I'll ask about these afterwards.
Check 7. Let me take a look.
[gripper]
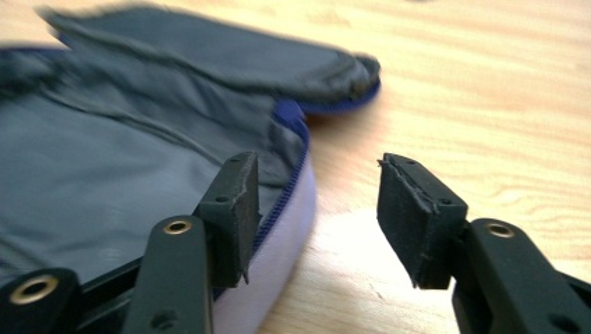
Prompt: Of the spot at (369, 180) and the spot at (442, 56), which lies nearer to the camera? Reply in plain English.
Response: The spot at (369, 180) sits closer.

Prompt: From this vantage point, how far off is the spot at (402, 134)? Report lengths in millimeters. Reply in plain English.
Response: Around 183 millimeters.

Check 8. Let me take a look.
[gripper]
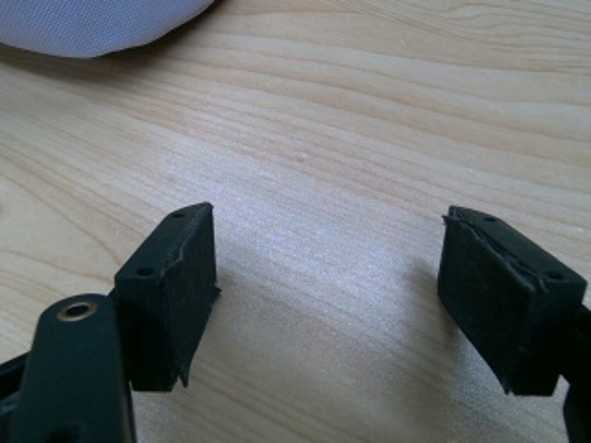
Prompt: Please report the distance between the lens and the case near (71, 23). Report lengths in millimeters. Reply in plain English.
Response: It's roughly 124 millimeters from the lens.

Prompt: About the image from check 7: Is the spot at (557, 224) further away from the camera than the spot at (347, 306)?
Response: Yep.

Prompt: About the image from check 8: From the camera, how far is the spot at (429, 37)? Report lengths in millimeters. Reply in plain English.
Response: Looks like 154 millimeters.

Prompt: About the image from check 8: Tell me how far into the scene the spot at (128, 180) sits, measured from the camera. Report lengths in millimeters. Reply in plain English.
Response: I'd say 122 millimeters.

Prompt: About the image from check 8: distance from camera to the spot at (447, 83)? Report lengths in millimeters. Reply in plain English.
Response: 142 millimeters.

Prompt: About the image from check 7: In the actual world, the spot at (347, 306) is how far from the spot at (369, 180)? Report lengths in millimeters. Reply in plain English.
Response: Approximately 66 millimeters.

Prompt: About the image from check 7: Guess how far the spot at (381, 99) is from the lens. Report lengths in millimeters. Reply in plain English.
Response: Its depth is about 201 millimeters.

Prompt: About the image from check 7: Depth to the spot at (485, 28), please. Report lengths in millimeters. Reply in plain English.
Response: About 252 millimeters from the camera.

